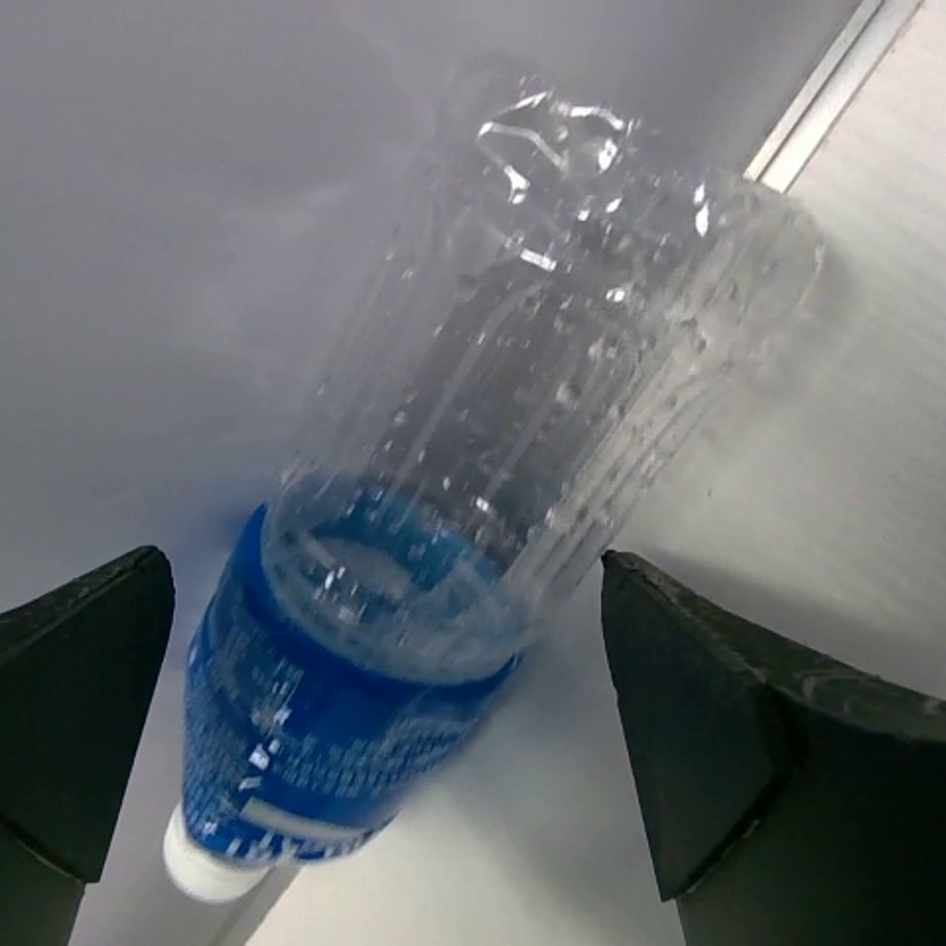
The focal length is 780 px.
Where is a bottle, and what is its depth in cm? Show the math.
Position in the image: (580, 284)
Opposite edges: (317, 860), (658, 138)
Span in the image = sqrt((658 - 317)^2 + (860 - 138)^2) = 798 px
Physical span: about 16.0 cm
Depth = focal length * physical span / span in the image = 780 * 16.0 / 798 = 15.6 cm
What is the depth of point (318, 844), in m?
0.164
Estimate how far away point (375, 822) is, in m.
0.165
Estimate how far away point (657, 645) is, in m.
0.114
